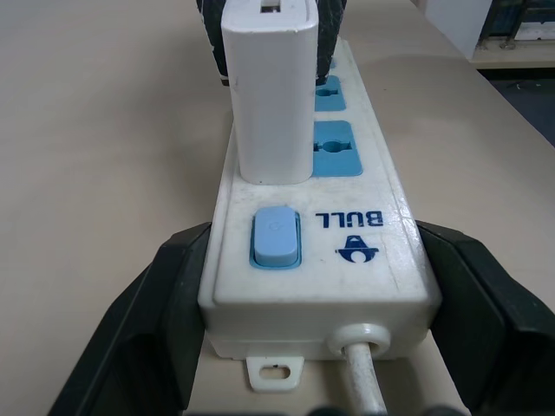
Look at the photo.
the power strip located at (x=365, y=186) depth value: 10.3 cm
sensor-to-pixel (x=236, y=54) distance: 7.7 cm
pixel (x=308, y=29)/pixel (x=311, y=125) closer to camera: pixel (x=308, y=29)
